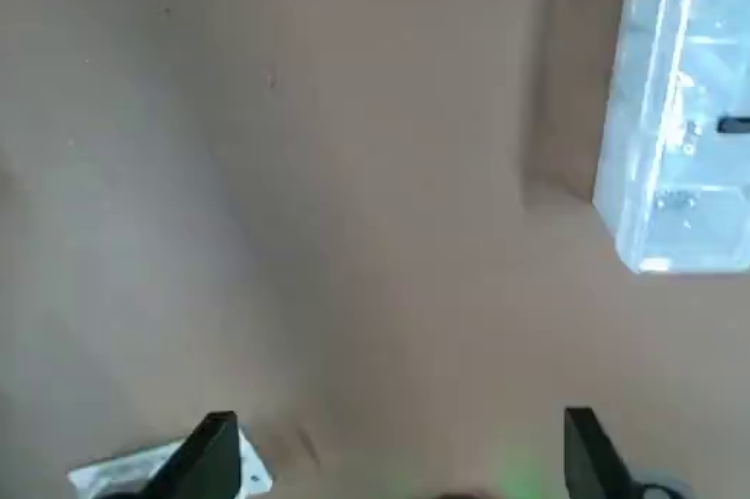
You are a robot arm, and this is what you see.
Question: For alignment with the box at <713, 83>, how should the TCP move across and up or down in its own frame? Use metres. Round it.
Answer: Right: 0.21 metres, up: 0.12 metres

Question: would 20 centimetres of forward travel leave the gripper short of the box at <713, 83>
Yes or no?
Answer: Yes

